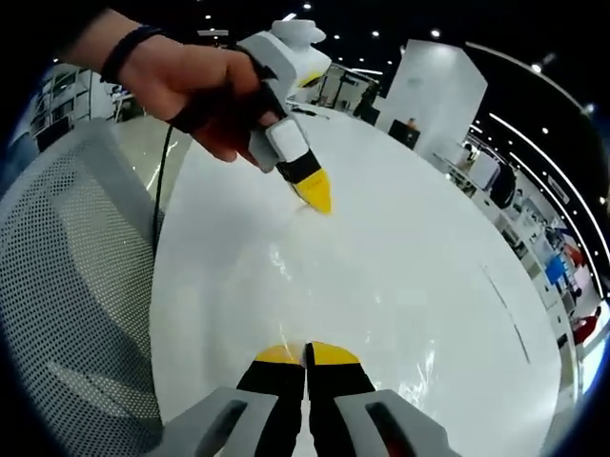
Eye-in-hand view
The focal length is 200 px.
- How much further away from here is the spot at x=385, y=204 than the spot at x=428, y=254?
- Around 3.0 inches
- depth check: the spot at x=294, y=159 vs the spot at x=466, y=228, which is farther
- The spot at x=466, y=228
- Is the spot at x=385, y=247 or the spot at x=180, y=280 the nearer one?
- The spot at x=180, y=280
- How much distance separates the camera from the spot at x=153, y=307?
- Around 5.2 inches
